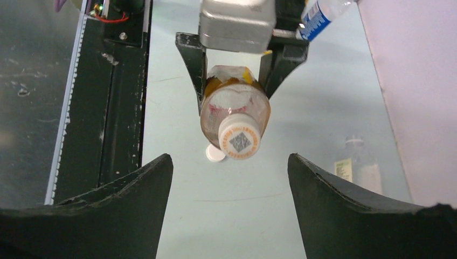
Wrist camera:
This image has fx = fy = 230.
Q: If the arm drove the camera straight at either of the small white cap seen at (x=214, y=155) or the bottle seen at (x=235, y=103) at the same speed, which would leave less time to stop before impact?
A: The bottle.
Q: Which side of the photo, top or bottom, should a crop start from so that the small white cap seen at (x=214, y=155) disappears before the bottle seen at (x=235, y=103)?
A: Bottom.
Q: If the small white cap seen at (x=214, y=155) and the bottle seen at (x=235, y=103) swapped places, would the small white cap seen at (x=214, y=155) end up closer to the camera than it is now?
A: Yes.
